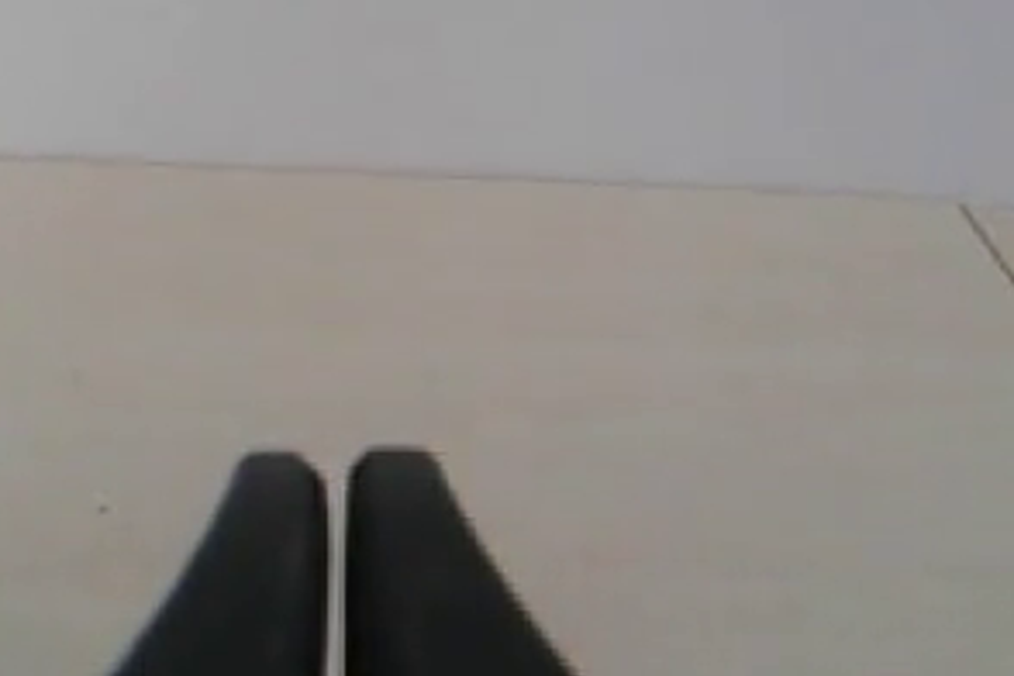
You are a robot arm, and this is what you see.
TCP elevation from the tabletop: 30 cm
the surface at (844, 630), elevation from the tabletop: 0 cm
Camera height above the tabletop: 38 cm
